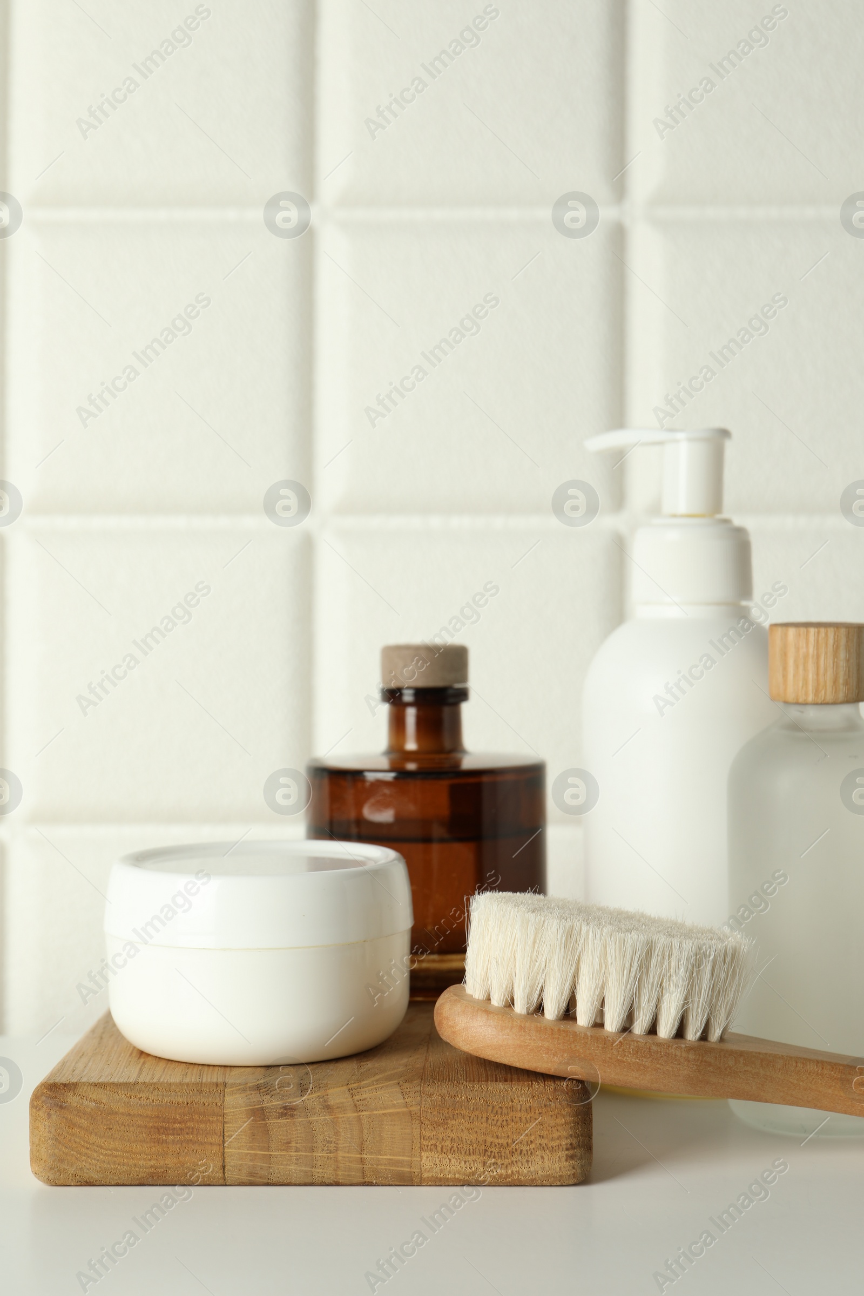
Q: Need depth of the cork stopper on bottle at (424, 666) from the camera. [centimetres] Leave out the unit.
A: 52.6
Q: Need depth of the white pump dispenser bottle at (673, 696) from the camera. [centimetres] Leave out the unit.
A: 49.8
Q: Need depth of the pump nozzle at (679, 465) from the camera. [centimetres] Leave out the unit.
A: 51.1
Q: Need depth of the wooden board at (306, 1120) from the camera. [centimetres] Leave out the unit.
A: 43.0
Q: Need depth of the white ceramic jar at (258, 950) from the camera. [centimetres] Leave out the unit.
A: 44.1
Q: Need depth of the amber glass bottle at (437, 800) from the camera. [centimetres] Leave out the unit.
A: 52.3
